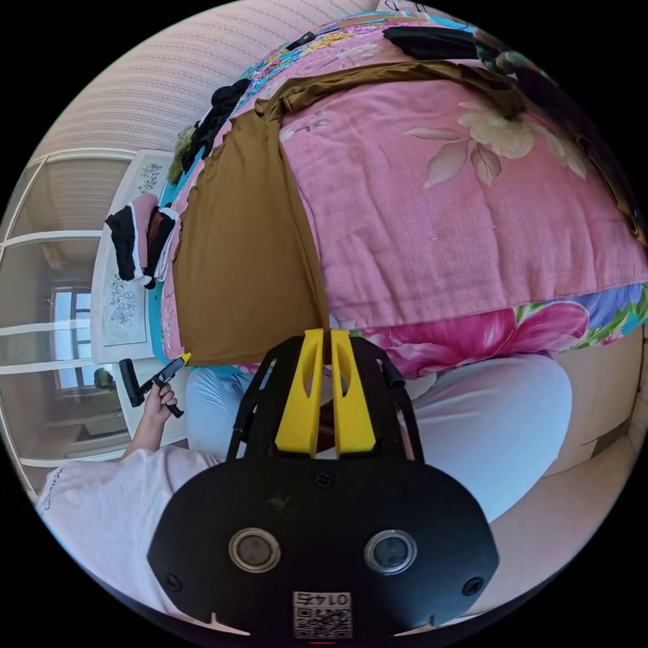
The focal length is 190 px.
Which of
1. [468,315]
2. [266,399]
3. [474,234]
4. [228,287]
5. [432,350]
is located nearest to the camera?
[266,399]

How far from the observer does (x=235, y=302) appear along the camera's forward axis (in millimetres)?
276

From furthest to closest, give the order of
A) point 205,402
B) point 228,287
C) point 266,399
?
point 205,402, point 228,287, point 266,399

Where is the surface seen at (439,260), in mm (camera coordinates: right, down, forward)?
(85, -52, 122)

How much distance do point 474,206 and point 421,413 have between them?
0.194 meters

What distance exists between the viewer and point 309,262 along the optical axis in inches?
6.98

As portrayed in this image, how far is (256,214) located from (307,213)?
0.101 meters

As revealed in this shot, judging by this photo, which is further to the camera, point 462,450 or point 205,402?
point 205,402

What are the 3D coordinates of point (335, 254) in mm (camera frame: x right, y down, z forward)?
(9, -71, 172)

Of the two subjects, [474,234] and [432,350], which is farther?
[432,350]

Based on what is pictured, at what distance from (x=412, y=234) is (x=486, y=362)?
0.142 m

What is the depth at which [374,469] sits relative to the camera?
0.046 m

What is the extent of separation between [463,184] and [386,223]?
0.243 feet

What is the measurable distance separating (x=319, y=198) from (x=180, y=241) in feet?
1.701

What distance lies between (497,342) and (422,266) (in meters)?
0.097

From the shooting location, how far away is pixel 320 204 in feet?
0.576

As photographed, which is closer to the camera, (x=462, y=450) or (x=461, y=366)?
(x=462, y=450)

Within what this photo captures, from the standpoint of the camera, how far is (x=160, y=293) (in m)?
0.798

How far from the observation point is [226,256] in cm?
28.4

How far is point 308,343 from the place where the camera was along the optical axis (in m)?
0.106

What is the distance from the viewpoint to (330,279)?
180 mm

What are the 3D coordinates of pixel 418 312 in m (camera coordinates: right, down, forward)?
(0.076, -0.015, 0.145)

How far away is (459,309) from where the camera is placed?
0.413 ft
